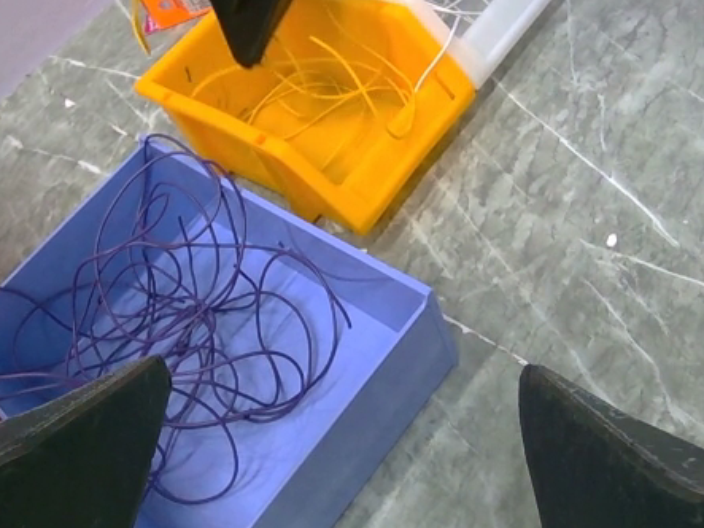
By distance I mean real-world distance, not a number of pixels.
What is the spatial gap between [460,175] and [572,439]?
0.975 feet

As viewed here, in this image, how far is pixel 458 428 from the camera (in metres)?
0.305

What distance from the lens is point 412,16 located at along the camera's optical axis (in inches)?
14.63

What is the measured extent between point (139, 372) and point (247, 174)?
1.021 ft

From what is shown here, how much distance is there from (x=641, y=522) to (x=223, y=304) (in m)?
0.321

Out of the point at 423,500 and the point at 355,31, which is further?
the point at 355,31

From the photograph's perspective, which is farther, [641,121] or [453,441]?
[641,121]

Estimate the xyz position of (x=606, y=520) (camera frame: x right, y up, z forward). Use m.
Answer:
(0.039, -0.040, 0.093)

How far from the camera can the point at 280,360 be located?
35.4cm

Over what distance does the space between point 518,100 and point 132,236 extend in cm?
26.7

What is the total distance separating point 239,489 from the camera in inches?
12.57

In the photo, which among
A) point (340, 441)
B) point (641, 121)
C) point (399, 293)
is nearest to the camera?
point (340, 441)

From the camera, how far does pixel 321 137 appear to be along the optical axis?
1.465 feet

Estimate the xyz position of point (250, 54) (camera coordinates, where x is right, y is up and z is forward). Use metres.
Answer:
(-0.063, 0.129, 0.396)

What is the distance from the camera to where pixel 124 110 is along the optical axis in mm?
546

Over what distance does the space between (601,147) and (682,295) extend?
0.107 meters

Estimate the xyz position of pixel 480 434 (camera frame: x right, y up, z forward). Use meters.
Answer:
(0.063, -0.084, 0.300)

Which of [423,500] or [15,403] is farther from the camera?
[15,403]

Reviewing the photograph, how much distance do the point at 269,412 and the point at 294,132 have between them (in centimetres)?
21.3

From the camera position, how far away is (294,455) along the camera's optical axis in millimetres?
321

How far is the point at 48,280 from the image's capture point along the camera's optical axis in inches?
14.83

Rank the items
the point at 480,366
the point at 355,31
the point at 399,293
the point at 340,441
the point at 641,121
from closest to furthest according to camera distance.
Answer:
the point at 340,441 < the point at 399,293 < the point at 480,366 < the point at 641,121 < the point at 355,31

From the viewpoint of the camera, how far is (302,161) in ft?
1.130
